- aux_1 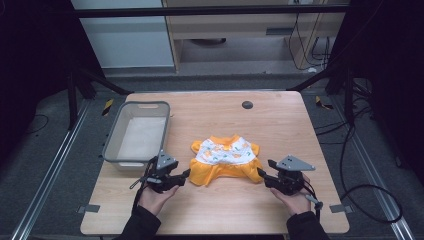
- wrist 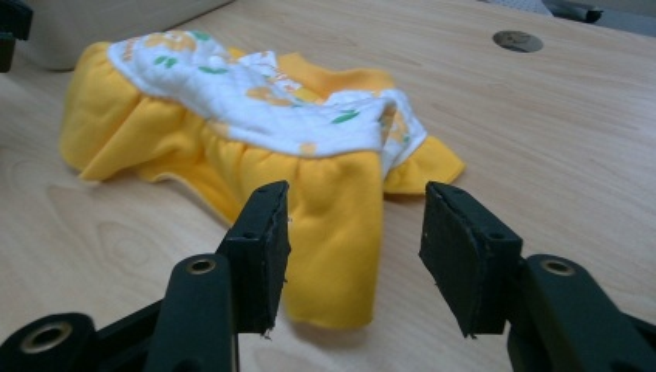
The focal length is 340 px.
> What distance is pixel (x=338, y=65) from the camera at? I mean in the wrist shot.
about 31.7 cm
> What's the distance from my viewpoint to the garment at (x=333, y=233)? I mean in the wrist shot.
about 14.5 cm
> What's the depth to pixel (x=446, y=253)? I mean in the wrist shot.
about 8.7 cm
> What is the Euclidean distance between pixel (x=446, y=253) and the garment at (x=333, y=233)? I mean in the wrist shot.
about 6.4 cm
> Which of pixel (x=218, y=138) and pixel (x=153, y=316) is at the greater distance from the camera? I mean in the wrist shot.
pixel (x=218, y=138)
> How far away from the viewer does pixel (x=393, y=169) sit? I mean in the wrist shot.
about 20.5 cm
